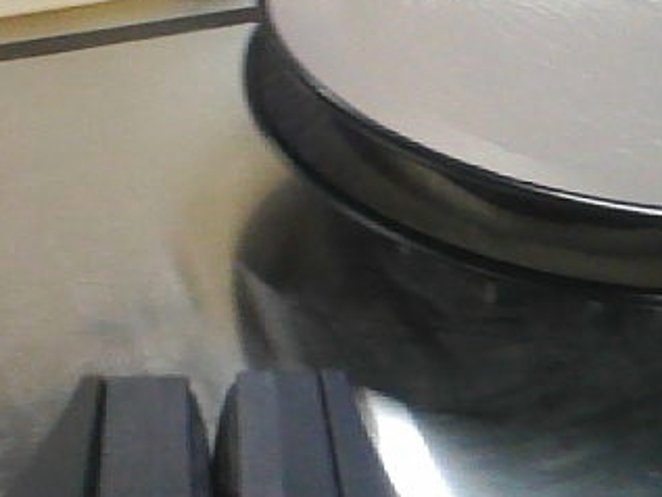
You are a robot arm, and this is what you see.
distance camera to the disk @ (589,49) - 37.0 centimetres
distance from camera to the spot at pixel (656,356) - 32.3 centimetres
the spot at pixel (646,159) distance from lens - 31.8 centimetres
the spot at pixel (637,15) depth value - 38.7 centimetres
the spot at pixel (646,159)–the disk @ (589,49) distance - 6.8 centimetres
